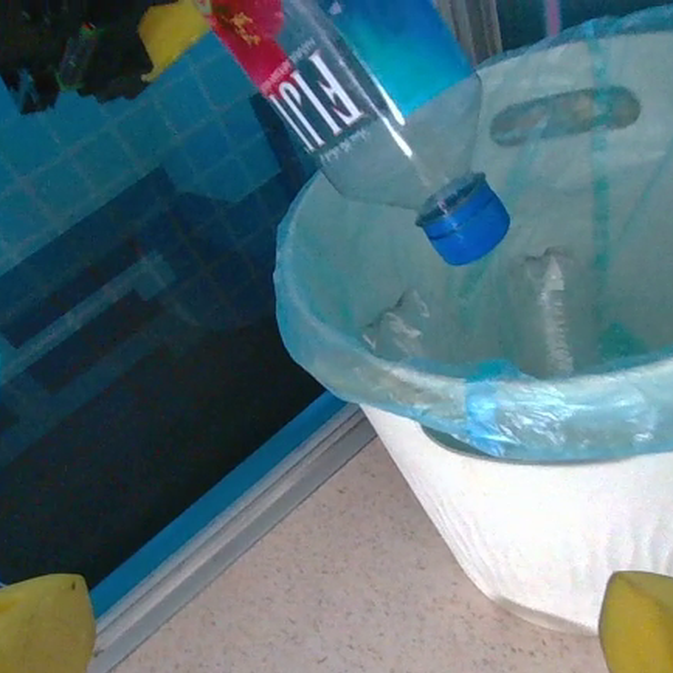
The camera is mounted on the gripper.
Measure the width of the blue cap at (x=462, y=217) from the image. About 3.0 cm.
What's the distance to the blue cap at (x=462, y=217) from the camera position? About 22.4 cm.
